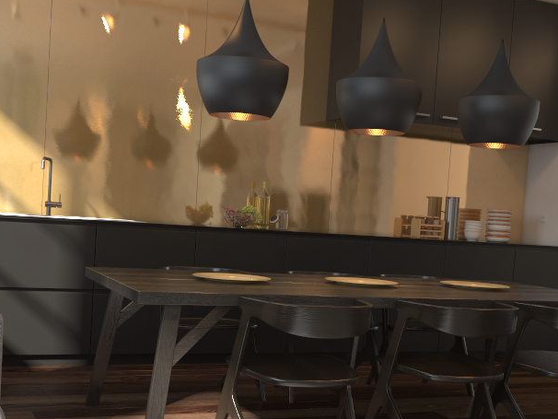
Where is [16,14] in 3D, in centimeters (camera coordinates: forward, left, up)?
(538, 171, 126)

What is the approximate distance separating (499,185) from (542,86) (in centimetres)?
91

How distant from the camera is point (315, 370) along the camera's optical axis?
10.2 ft

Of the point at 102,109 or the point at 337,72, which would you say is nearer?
the point at 102,109

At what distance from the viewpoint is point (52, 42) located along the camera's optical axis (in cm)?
546

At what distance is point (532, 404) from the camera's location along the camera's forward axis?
460 centimetres

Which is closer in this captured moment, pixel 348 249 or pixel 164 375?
pixel 164 375

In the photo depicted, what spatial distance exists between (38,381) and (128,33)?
2.51 meters

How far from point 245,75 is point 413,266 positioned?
274cm

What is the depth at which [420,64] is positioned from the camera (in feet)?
19.8

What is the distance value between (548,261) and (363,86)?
10.4 feet

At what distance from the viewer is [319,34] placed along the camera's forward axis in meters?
6.24

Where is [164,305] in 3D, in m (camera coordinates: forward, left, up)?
(3.03, 0.43, -0.36)

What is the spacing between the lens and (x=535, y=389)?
5.04 metres

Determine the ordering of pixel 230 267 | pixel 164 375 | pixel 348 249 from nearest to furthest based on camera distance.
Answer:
pixel 164 375 < pixel 230 267 < pixel 348 249

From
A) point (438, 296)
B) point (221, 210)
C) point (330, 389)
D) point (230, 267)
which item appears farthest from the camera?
point (221, 210)

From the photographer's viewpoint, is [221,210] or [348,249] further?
[221,210]

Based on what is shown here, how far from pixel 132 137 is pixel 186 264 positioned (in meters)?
1.10

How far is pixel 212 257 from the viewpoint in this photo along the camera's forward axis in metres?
5.19

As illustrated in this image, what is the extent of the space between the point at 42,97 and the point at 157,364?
3.00 meters

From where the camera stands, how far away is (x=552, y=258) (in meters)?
6.28

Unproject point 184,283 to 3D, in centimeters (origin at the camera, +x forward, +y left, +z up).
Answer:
(336, 39, -31)

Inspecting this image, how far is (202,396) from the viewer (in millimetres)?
4269
